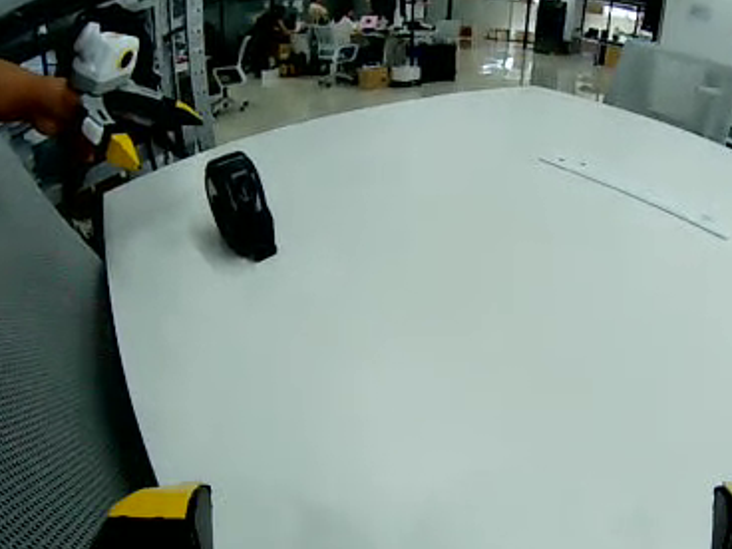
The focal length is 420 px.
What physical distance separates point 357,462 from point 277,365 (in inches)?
3.71

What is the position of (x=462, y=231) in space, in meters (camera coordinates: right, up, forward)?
(0.095, 0.043, 0.409)

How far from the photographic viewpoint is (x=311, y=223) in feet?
1.461

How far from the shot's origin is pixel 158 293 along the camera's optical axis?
36.3 centimetres

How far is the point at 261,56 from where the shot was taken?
5.116 metres

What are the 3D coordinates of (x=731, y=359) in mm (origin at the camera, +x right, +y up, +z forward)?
(281, -65, 234)

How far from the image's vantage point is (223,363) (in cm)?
28.6

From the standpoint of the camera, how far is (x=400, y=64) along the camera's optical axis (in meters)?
4.552

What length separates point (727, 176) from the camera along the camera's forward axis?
0.571 m

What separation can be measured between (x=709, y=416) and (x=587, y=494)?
0.114 m

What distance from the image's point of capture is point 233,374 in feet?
0.905

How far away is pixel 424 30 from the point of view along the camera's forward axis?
4.660 m

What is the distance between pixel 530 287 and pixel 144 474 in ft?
1.059

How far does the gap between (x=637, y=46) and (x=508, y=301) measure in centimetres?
148.1

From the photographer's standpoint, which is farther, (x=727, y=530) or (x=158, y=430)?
(x=158, y=430)

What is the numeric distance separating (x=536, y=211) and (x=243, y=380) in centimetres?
35.2

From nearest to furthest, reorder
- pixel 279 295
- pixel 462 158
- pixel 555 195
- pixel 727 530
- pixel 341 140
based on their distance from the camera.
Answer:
pixel 727 530
pixel 279 295
pixel 555 195
pixel 462 158
pixel 341 140

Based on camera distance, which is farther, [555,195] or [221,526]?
[555,195]

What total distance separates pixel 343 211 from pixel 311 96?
434.2 cm

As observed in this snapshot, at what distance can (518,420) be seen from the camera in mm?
226

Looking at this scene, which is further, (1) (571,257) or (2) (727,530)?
(1) (571,257)

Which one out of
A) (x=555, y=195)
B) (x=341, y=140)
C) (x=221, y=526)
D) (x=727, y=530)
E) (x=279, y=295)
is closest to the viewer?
(x=727, y=530)

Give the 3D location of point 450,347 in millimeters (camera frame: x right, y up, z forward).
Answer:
(57, -50, 283)
